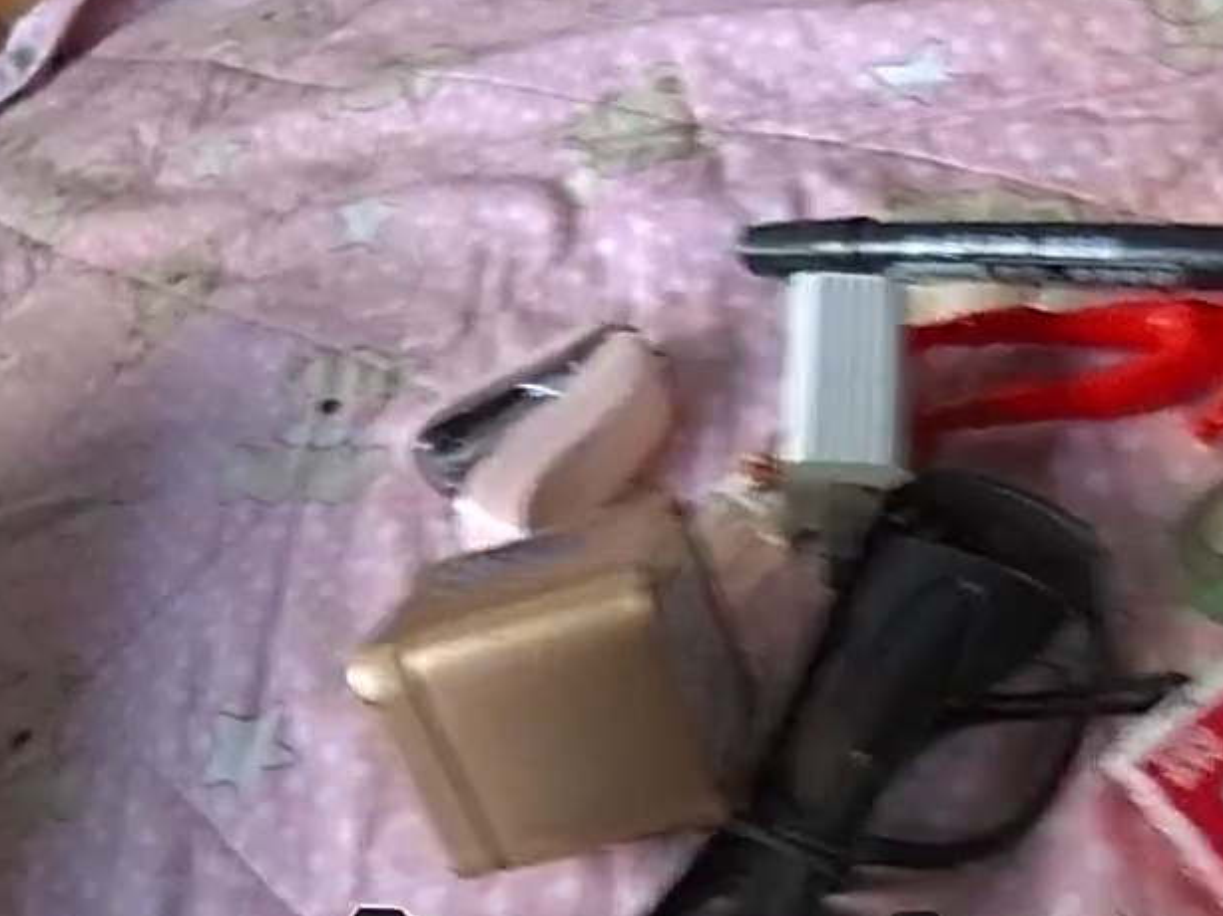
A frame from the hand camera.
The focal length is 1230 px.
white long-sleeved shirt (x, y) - not in view
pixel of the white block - 843,369
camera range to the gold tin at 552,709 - 0.200 m
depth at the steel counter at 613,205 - not in the image
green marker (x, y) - not visible
